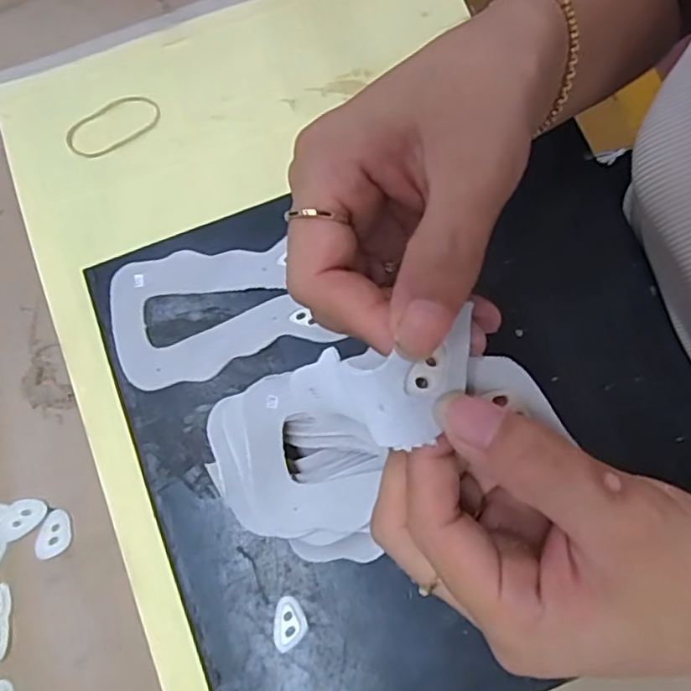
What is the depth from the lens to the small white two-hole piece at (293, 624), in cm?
31.2
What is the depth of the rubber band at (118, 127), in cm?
39.6
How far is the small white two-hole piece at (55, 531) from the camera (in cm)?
34.1
